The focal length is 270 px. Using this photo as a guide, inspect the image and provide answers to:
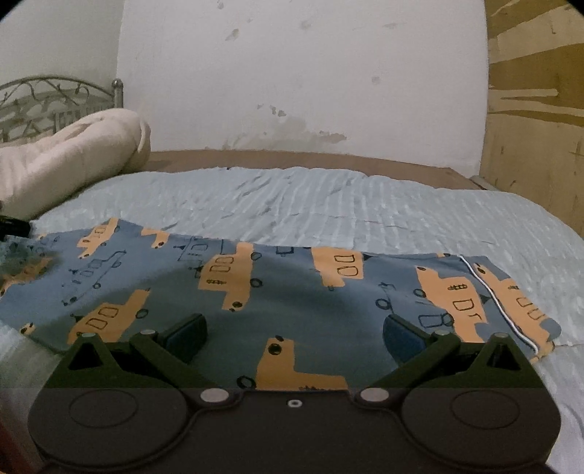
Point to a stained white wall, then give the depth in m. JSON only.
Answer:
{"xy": [299, 80], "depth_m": 1.218}

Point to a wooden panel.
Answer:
[537,109]

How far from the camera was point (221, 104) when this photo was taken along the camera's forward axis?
136.1 cm

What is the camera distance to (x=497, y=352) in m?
0.07

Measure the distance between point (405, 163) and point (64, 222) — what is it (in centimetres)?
135.1

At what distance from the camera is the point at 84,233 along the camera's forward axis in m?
0.28

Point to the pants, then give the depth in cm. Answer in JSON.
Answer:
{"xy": [277, 292], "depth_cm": 19.7}

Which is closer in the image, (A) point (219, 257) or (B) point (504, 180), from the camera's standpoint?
(A) point (219, 257)

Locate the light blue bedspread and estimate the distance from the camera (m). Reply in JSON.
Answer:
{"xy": [329, 204], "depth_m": 0.400}

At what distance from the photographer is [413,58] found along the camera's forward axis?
1.02 metres

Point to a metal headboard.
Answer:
[55,98]

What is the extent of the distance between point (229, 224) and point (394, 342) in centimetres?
27.8

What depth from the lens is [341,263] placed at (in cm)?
23.2

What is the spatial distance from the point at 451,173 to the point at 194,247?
1.21m

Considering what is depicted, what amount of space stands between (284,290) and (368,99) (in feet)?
4.35

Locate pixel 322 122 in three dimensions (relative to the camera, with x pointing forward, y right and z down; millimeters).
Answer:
(1302, 137, -671)

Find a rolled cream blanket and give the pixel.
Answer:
(69, 153)

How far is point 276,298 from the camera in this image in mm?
191

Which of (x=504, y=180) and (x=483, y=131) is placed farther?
(x=483, y=131)

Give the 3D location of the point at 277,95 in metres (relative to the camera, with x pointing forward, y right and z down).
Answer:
(1.282, -0.101, -0.834)

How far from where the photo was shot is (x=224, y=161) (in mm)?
1109

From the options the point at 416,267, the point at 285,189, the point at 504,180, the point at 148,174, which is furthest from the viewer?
the point at 504,180

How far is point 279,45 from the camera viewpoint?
1.14m
